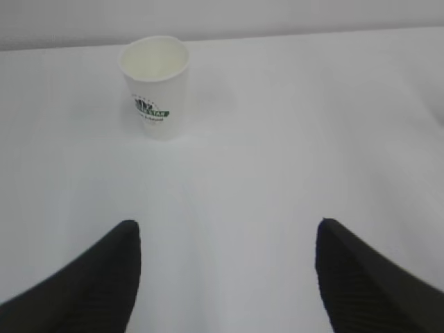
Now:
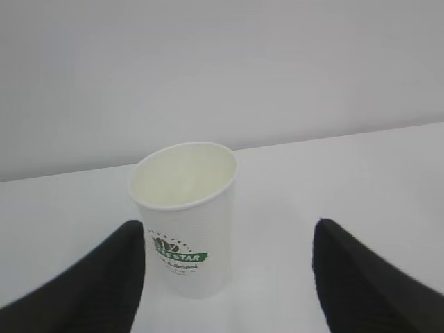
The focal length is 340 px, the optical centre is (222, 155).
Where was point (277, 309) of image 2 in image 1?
[210, 146]
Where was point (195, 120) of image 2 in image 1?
[161, 12]
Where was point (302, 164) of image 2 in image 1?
[242, 57]
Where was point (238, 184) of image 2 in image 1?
[193, 69]
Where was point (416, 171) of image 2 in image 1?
[319, 68]
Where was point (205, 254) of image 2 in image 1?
[168, 112]
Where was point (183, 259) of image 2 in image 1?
[154, 114]
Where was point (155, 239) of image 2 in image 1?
[137, 101]
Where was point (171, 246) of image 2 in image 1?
[147, 105]
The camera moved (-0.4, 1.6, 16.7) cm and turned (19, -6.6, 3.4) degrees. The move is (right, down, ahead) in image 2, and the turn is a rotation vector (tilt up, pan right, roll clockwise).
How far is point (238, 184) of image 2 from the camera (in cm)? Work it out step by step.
Match in image 1: (193, 69)
Lens distortion: small
Without the rotation = (193, 69) rotated by (-19, 6.6, -3.4) degrees = (231, 184)
Parallax in x = 231 − 238 = -7 px, too small to triangulate
Depth by eye ≈ 43.5 cm
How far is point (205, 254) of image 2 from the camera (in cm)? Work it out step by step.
Match in image 1: (168, 112)
Lens distortion: small
Without the rotation = (168, 112) rotated by (-19, 6.6, -3.4) degrees = (208, 228)
Parallax in y = 228 − 254 = -26 px
Pixels from centre = 228 − 155 = 73 px
Depth = (focal length × move down − pixels from centre × move ahead) ÷ parallax = (340 × 1.6 − 73 × 16.7) ÷ (-26) = (544 − 1219.1) ÷ (-26) = -675.1 ÷ (-26) = 26.0 cm
